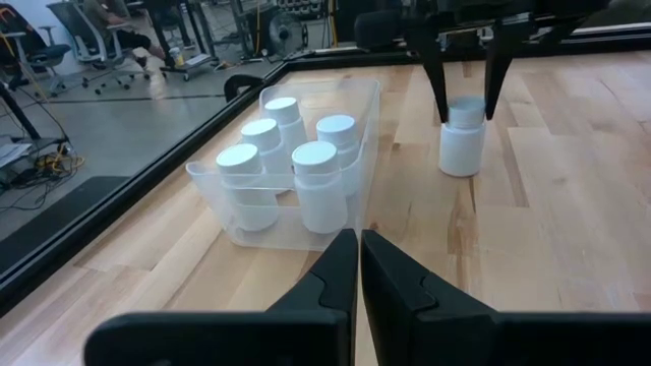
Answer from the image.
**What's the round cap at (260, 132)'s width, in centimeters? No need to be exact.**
3 centimeters

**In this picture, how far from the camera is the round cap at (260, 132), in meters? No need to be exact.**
0.30 meters

